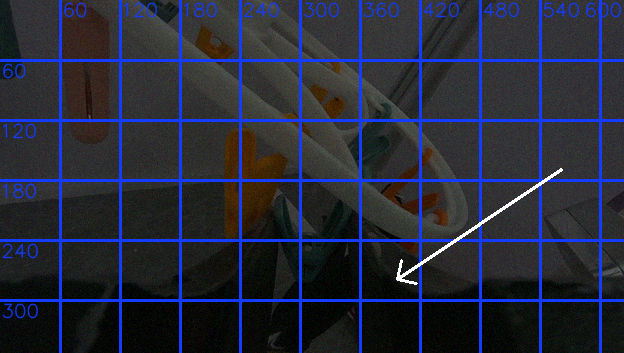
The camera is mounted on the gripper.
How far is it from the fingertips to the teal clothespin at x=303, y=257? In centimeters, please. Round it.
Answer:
about 2cm
